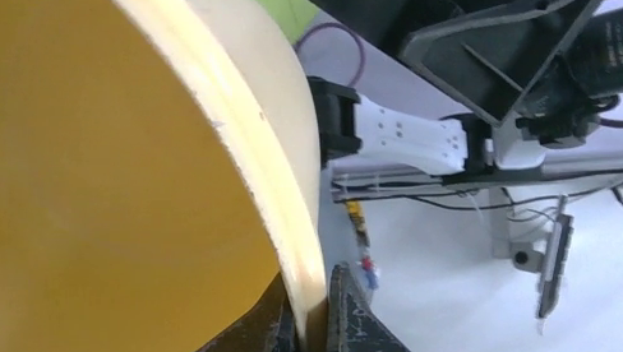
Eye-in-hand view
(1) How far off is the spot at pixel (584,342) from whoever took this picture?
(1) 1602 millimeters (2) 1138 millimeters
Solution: 2
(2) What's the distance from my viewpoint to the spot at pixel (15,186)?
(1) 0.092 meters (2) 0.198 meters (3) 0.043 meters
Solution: 2
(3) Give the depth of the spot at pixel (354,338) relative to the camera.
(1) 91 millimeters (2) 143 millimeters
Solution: 1
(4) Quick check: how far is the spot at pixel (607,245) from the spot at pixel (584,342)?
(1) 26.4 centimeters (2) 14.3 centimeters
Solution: 1
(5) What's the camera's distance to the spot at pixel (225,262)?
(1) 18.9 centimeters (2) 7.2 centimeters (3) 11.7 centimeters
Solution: 1
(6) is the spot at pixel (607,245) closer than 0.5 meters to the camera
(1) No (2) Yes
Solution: 1
